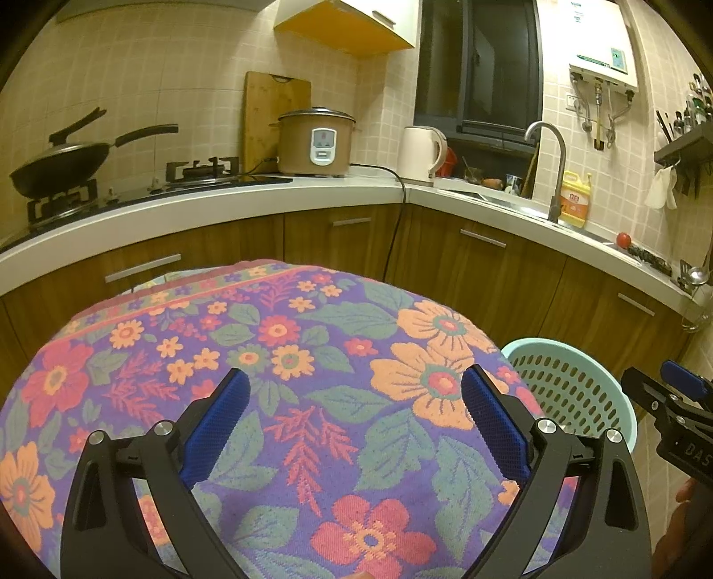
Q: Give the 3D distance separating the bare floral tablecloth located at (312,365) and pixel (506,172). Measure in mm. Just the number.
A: 1309
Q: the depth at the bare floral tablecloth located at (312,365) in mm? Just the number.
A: 235
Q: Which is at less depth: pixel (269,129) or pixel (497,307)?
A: pixel (497,307)
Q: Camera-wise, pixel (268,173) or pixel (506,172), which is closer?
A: pixel (268,173)
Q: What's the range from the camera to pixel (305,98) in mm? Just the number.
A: 953
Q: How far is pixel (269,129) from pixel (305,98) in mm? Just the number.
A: 248
